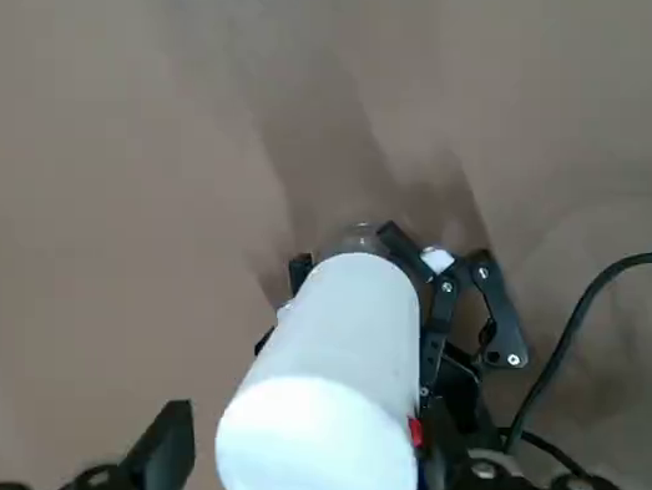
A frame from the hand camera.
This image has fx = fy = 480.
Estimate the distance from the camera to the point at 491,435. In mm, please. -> Roughly 284 mm.
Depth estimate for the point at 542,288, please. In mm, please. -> Roughly 294 mm.
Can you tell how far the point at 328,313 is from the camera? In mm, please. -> Roughly 171 mm.
